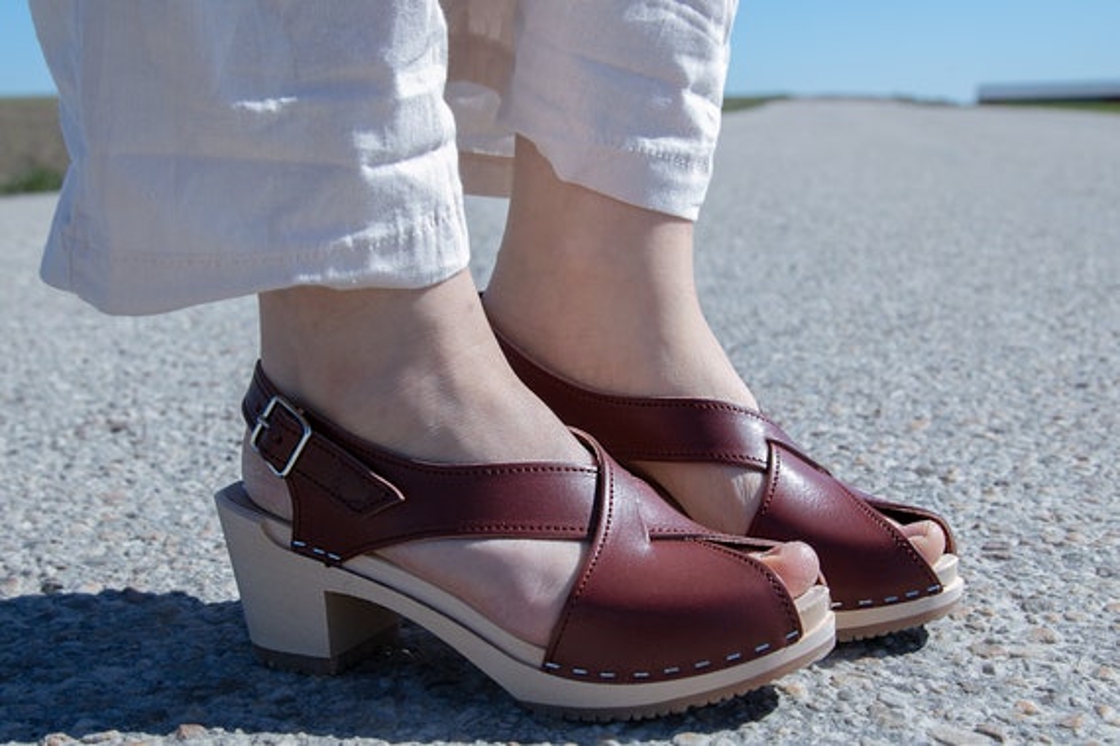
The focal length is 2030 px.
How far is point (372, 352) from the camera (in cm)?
81.3
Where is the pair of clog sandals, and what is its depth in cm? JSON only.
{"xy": [629, 572], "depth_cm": 80.4}
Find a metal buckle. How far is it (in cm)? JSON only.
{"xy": [268, 425], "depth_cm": 83.7}
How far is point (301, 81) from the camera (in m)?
0.759
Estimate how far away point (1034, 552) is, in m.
1.048
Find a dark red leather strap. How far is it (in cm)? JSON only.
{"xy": [403, 487], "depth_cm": 81.3}
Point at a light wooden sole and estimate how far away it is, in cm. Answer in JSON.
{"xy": [382, 595], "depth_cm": 82.4}
